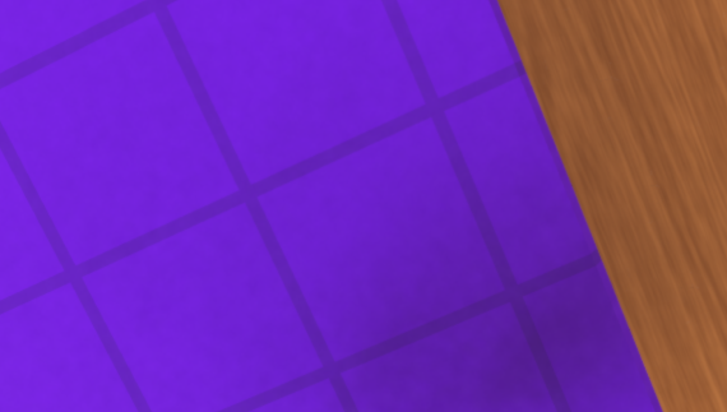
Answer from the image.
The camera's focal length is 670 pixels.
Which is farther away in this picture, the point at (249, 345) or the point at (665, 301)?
The point at (665, 301)
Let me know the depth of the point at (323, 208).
0.138 metres
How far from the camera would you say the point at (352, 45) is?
0.134 metres
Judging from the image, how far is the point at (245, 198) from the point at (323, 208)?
0.016 metres
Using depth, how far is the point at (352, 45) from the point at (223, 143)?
0.032 metres
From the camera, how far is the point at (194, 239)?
0.138 metres
